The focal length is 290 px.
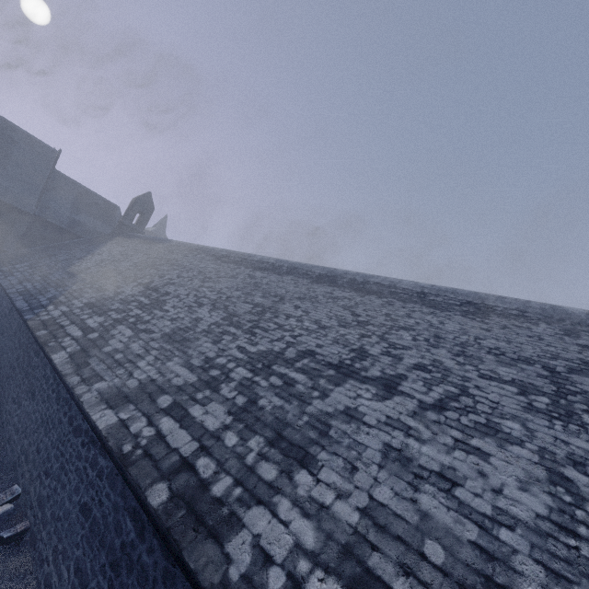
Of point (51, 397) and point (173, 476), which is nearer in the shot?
point (173, 476)

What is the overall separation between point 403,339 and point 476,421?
2643 millimetres

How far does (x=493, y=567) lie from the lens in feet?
9.93

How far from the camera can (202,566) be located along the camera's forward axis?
326 cm

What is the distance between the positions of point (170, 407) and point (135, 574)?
7.64 ft

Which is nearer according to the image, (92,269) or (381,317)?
(381,317)

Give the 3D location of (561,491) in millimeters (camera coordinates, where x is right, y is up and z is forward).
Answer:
(3268, -2413, 3600)

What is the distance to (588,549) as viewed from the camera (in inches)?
121

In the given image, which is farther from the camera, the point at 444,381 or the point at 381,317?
the point at 381,317

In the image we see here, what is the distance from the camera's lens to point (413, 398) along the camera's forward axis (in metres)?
5.27

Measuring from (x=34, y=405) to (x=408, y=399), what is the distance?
9.14 meters

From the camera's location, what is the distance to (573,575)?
115 inches

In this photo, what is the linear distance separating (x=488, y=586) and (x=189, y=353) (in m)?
6.49

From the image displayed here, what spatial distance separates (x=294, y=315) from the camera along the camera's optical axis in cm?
893

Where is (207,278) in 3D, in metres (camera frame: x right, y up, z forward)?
(-3.80, 0.70, 12.85)

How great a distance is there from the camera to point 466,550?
3.17m

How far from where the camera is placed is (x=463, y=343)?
6754 millimetres

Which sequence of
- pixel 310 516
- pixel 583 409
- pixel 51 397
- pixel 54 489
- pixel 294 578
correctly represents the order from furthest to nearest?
pixel 51 397 > pixel 54 489 > pixel 583 409 > pixel 310 516 > pixel 294 578

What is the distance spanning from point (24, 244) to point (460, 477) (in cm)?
3083

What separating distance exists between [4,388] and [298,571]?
11.2 m

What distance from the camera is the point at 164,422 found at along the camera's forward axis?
527cm

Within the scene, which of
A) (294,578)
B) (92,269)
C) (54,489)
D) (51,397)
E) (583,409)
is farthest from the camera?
(92,269)

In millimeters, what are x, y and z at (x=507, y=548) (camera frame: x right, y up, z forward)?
(2285, -2719, 3158)
